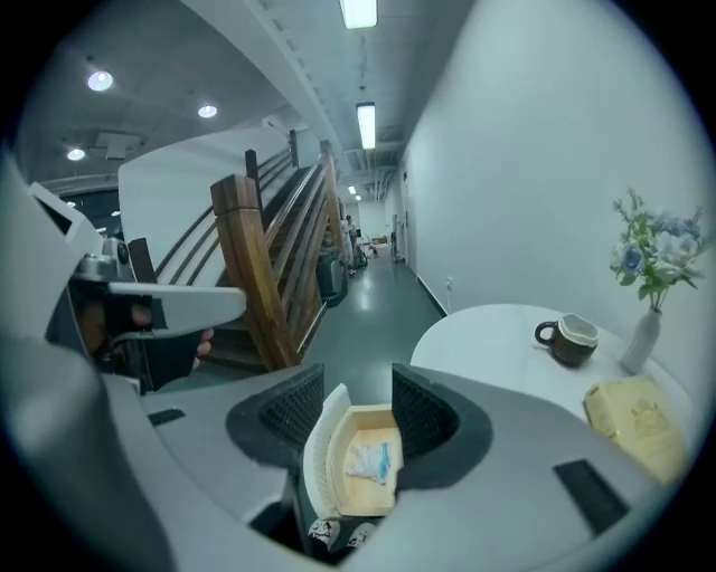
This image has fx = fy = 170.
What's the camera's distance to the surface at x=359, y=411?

32.9 cm.

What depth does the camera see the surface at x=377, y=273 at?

323.2 cm.

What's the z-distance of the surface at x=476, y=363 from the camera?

25.4 cm.

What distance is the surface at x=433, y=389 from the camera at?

6.1 cm.

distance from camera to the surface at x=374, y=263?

402.7 cm.

